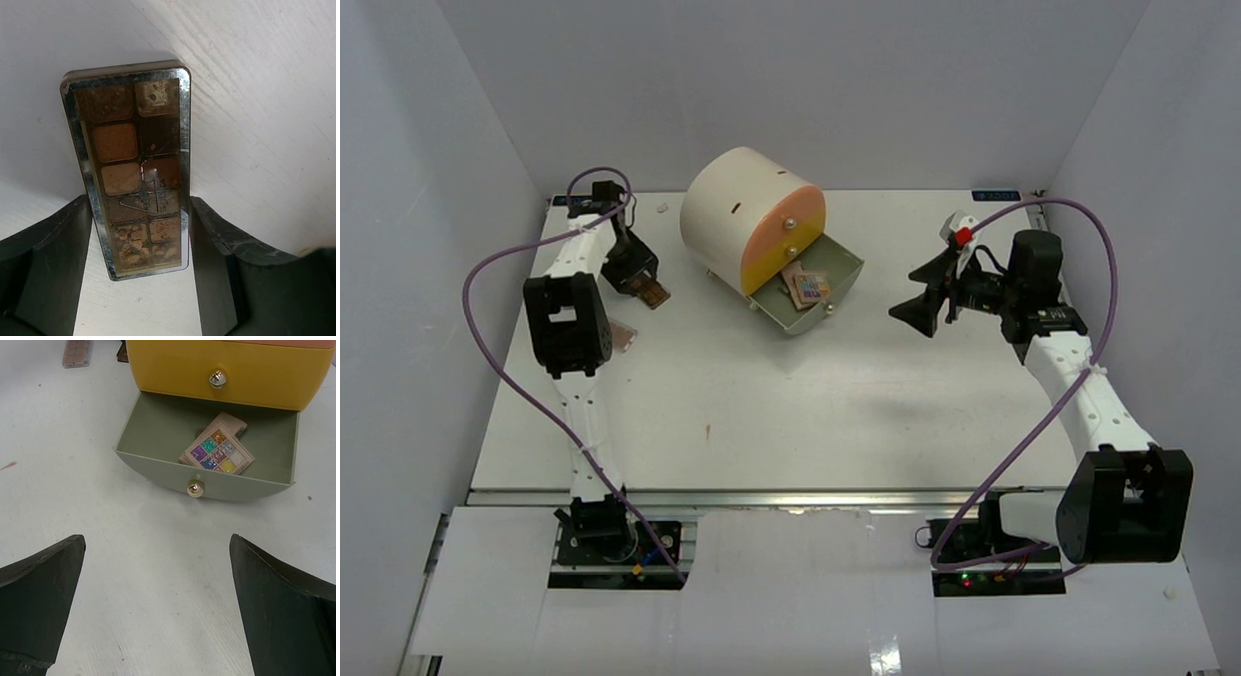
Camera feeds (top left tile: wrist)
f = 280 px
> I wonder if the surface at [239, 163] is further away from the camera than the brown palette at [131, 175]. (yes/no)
Yes.
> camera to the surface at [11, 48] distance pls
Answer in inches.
3.9 inches.
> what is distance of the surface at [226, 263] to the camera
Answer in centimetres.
7.4 centimetres.
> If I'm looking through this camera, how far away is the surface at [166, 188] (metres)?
0.135 metres.
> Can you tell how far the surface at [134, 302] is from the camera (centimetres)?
21.1 centimetres.
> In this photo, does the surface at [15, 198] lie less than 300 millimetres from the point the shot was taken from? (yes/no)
Yes.
